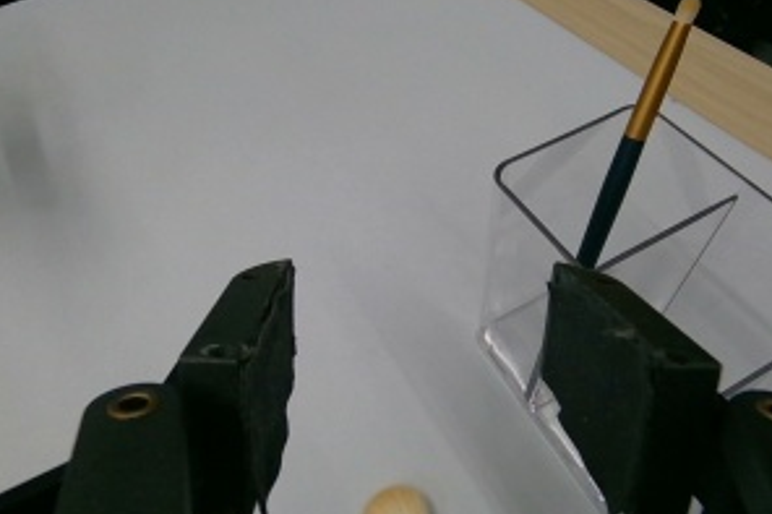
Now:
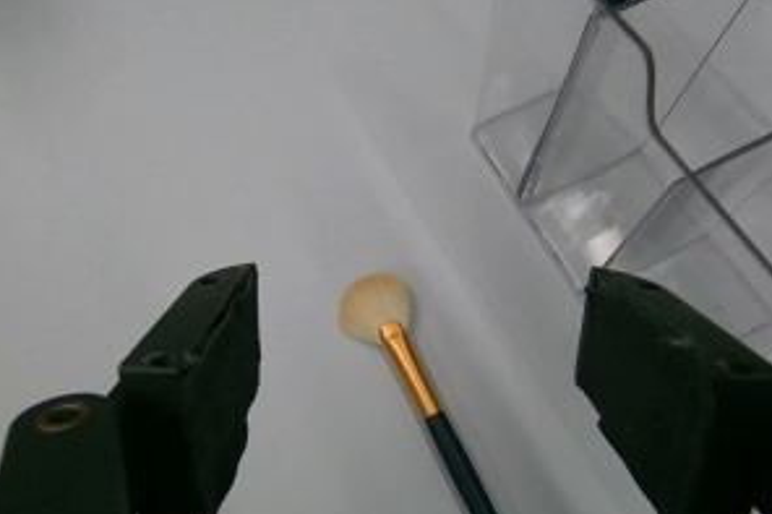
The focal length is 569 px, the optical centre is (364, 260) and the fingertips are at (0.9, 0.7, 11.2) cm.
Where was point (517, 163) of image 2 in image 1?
[525, 363]
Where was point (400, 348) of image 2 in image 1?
out of view
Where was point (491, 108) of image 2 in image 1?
[495, 309]
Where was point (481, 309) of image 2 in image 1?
out of view
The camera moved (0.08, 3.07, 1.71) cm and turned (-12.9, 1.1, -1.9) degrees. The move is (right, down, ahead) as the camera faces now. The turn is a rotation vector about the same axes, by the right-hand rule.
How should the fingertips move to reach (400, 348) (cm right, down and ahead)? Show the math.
Same point in image 1: out of view, so can't triangulate
Depth by eye ≈ 19.9 cm
Right of the camera = (x − centre x) × depth / focal length = (400 − 364) × 19.9 / 569 = 1.3 cm
Down from the camera = (y − centre y) × depth / focal length = (348 − 260) × 19.9 / 569 = 3.1 cm
Offset = (right, down, depth) − fingertips = (1.3, 3.1, 19.9) − (0.9, 0.7, 11.2) = (0.4, 2.4, 8.7) cm
Is that point where the fingertips would close? no
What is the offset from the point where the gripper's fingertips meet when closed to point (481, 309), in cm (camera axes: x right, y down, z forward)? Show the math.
Same point in image 1: out of view, so can't triangulate
Depth by eye ≈ 20.9 cm
Right of the camera = (x − centre x) × depth / focal length = (481 − 364) × 20.9 / 569 = 4.3 cm
Down from the camera = (y − centre y) × depth / focal length = (309 − 260) × 20.9 / 569 = 1.8 cm
Offset = (right, down, depth) − fingertips = (4.3, 1.8, 20.9) − (0.9, 0.7, 11.2) = (3.4, 1.1, 9.7) cm
Is that point where the fingertips would close? no
